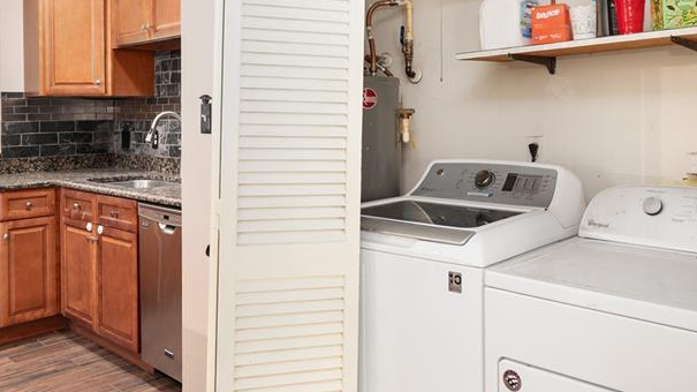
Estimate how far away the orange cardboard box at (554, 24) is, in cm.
184.1
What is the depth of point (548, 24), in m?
1.806
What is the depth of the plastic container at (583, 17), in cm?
179.3
